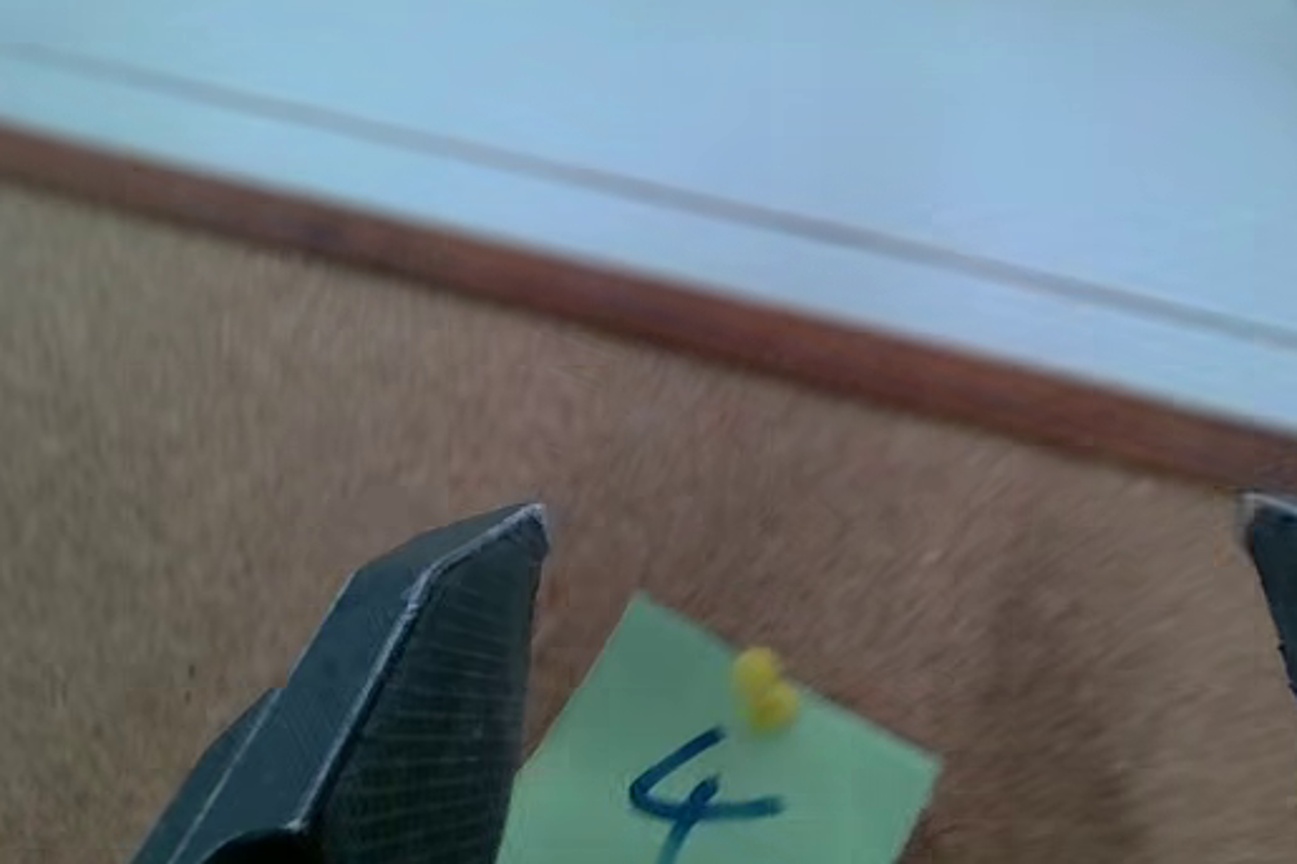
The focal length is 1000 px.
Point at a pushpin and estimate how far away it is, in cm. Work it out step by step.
Location: (766, 693)
Edges: (750, 651), (780, 726)
Apparent size = sqrt((780 - 750)^2 + (726 - 651)^2) = 81 px
Physical size: about 1.2 cm
Distance = focal length * physical size / apparent size = 1000 * 1.2 / 81 = 14.8 cm
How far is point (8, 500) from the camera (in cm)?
16.7
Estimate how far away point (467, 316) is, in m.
0.20
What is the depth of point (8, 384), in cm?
18.4
